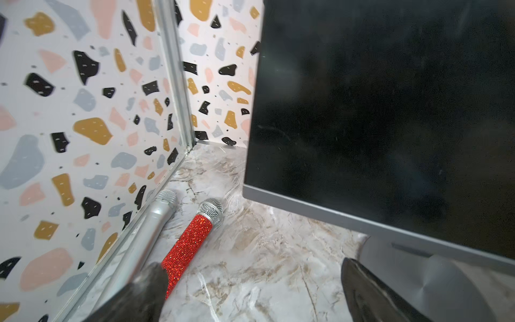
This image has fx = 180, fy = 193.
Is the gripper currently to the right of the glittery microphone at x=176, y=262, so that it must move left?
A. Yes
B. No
A
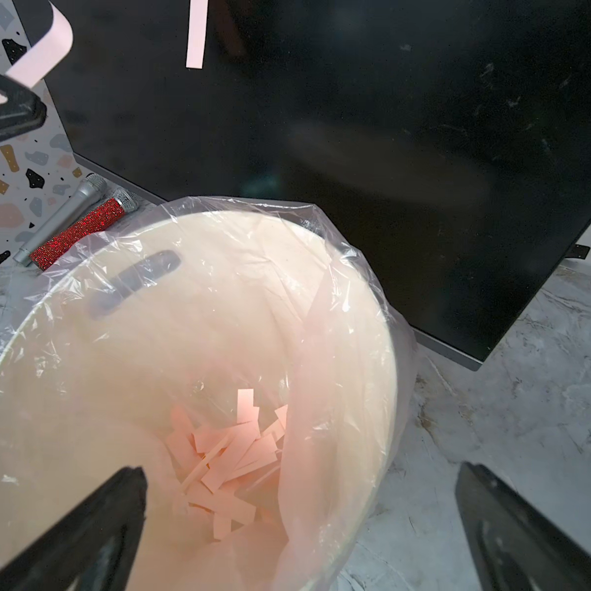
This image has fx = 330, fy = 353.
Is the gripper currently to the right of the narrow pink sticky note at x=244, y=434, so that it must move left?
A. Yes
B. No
A
